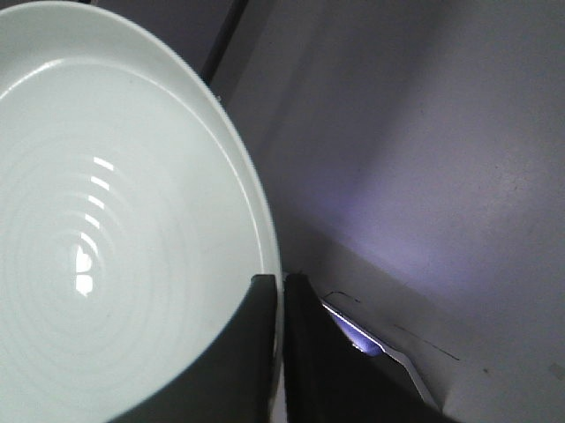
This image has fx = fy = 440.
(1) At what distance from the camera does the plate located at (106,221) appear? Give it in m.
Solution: about 0.153m
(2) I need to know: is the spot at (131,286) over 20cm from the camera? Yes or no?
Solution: no
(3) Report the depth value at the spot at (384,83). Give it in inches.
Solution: about 42.3in
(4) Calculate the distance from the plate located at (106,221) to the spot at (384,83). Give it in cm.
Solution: about 101.5cm
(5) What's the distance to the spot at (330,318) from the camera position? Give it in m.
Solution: about 0.092m
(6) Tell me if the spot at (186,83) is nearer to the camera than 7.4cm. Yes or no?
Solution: no
